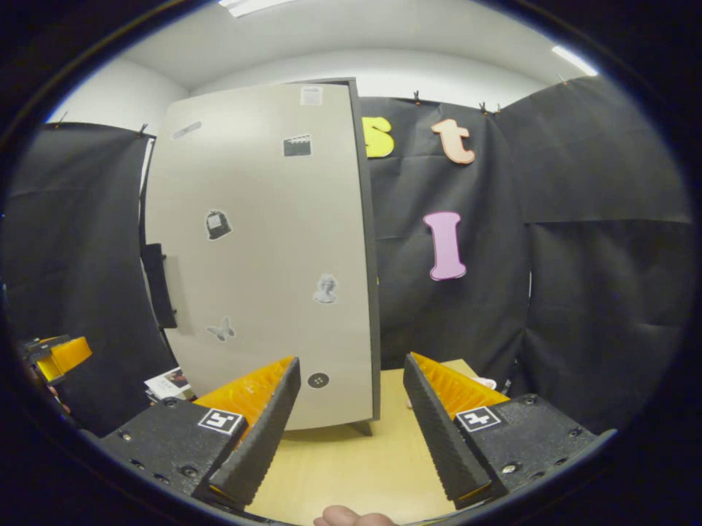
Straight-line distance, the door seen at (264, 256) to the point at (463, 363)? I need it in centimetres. 67.5 cm
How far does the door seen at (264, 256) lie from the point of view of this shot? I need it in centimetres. 27.2 cm
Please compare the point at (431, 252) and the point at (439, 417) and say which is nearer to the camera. the point at (439, 417)
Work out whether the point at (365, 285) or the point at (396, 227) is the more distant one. the point at (396, 227)
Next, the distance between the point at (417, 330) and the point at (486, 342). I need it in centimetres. 28.2 cm
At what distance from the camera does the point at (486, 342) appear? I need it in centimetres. 69.0 cm
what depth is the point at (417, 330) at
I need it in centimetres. 69.7 cm
